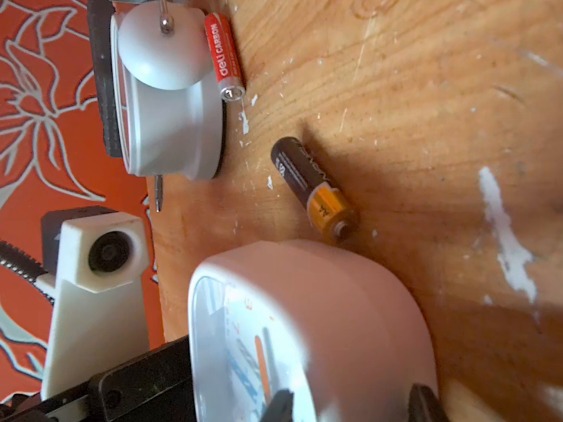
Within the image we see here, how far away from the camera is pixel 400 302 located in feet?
0.366

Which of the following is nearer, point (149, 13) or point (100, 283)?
point (100, 283)

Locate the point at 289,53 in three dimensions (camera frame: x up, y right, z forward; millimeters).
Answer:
(64, 4, 170)

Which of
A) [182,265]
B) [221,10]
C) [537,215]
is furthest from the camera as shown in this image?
[182,265]

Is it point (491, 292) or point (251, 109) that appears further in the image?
point (251, 109)

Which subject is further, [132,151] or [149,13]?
[132,151]

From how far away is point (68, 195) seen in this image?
2.531ft

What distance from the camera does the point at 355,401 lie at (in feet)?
0.315

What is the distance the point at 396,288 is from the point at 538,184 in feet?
0.176

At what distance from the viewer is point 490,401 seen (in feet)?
0.300

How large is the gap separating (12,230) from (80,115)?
205mm

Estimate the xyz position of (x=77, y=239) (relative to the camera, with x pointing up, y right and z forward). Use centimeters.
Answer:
(-1.1, -8.6, 19.6)

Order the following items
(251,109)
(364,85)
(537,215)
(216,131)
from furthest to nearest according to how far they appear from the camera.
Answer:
(216,131), (251,109), (364,85), (537,215)

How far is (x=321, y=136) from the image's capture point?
0.503ft

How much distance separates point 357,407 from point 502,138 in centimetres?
6.7

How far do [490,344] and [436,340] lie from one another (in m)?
0.019

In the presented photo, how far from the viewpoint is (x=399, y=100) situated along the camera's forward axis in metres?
0.108

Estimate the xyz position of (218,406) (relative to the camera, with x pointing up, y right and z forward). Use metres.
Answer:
(-0.077, -0.024, 0.183)

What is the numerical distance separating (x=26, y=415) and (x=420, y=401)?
0.549 feet

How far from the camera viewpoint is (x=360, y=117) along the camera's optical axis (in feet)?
0.414

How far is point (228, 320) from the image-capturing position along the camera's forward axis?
0.170m

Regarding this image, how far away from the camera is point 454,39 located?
86 mm
